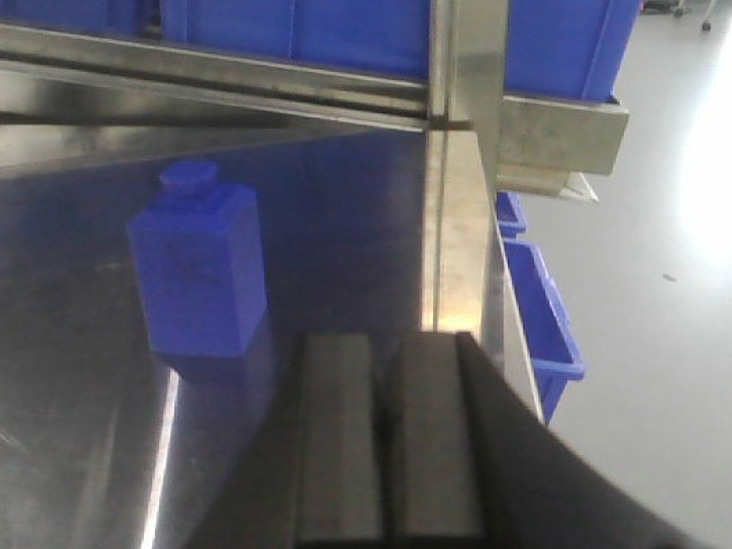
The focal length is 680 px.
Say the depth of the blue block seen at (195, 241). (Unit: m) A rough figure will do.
0.29 meters.
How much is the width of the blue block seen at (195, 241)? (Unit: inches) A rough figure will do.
Best guess: 2 inches.
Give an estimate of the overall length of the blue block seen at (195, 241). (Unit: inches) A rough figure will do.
Roughly 4 inches.
